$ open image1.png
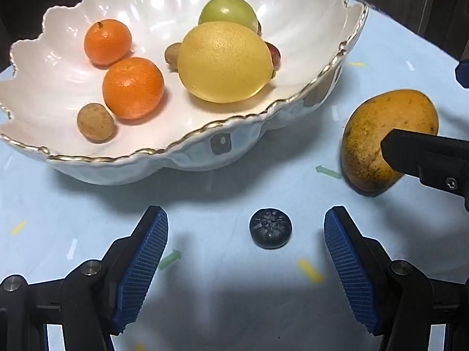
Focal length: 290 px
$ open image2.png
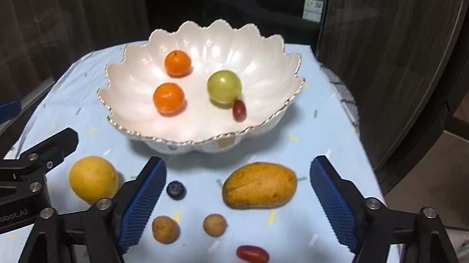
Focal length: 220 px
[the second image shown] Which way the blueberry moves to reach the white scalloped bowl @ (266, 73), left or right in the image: right.
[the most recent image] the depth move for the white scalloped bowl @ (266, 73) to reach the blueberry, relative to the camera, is closer
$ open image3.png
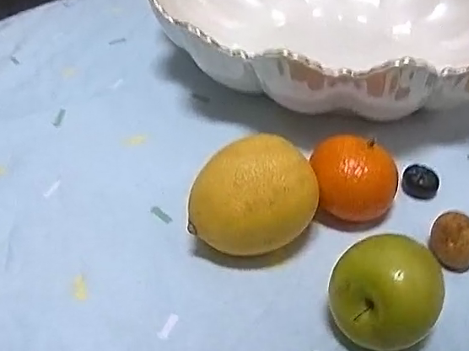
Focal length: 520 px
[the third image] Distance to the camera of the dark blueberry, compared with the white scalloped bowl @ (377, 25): closer.
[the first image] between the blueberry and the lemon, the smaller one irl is the blueberry.
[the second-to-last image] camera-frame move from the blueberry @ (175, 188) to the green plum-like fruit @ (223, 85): 5 centimetres to the right, 11 centimetres up and 8 centimetres forward
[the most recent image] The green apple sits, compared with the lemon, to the right in the photo.
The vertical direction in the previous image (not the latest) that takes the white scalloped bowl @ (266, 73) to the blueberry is down.
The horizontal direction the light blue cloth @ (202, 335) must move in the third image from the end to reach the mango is right.
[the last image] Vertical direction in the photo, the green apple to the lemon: up.
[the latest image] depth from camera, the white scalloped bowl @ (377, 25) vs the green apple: farther
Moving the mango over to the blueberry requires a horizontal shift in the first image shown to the left.
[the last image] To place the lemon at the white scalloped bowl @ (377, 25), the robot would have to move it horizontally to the right in the image.
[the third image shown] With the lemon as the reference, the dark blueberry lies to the right in the picture.
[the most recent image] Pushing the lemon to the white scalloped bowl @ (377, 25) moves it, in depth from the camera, farther
